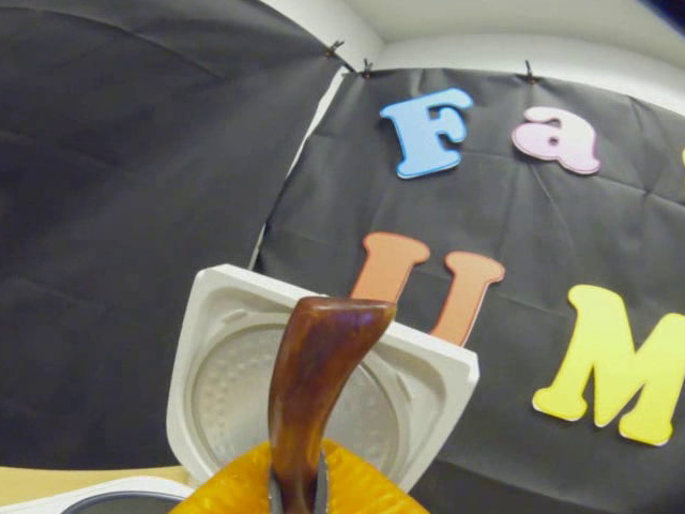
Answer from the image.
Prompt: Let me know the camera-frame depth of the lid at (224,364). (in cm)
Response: 26.0 cm

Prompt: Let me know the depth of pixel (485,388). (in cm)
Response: 57.4 cm

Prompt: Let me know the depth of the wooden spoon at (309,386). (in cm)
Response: 9.0 cm

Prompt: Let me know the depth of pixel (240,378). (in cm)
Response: 25.5 cm

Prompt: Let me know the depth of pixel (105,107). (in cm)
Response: 62.0 cm

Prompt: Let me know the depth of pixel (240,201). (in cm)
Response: 86.9 cm

